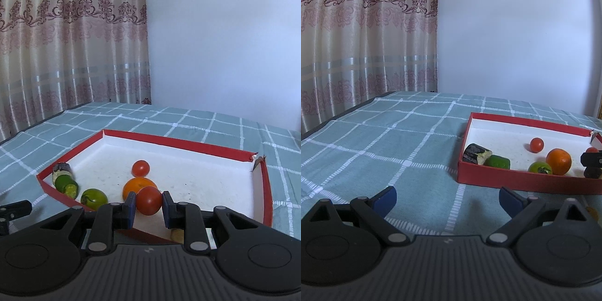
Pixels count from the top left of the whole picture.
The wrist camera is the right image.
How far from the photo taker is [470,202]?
0.190 metres

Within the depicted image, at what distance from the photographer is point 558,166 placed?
220 mm

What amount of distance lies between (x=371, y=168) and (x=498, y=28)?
1.158 m

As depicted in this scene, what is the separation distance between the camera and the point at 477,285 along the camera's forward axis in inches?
1.53

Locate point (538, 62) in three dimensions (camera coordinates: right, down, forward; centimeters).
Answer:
(56.0, -55.6, 90.2)

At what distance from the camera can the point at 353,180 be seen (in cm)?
20.7

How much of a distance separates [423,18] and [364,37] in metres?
0.533

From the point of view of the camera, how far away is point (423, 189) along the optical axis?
208mm

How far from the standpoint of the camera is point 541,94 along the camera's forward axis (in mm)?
986

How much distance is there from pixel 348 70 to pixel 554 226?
95.9 centimetres

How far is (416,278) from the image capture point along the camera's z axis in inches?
1.61

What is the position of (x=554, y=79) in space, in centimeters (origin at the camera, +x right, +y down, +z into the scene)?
(66.2, -44.8, 89.9)

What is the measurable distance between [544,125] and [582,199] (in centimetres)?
20.0

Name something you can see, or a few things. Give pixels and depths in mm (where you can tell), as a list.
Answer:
- tray (541, 183): 193 mm
- curtain (337, 58): 631 mm
- yellowish fruit (593, 212)
- teal checked cloth (383, 148): 285 mm
- white wall (517, 51): 930 mm

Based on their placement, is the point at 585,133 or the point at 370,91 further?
the point at 370,91

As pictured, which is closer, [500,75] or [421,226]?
[421,226]

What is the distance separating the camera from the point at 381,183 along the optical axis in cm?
21.0

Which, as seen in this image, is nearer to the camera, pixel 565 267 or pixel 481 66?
pixel 565 267
